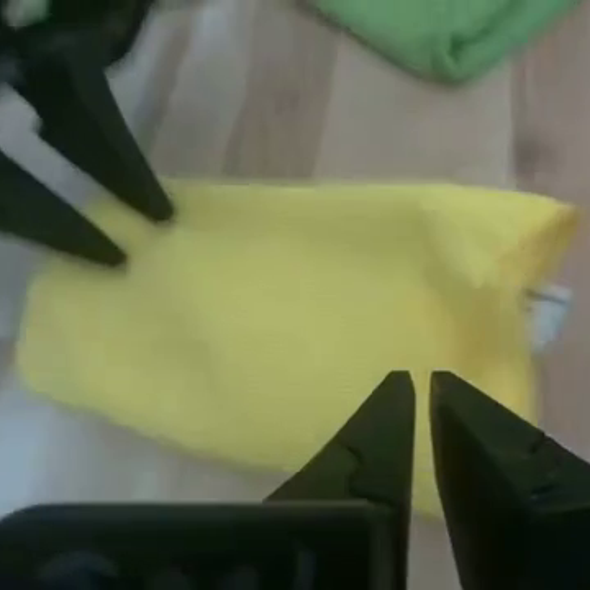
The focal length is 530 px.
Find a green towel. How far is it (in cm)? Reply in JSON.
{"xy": [444, 38], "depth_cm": 26.2}
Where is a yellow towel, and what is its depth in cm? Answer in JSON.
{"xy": [307, 287], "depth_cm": 20.1}
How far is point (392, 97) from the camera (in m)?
0.259
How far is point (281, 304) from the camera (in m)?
0.201
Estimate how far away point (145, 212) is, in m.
0.221
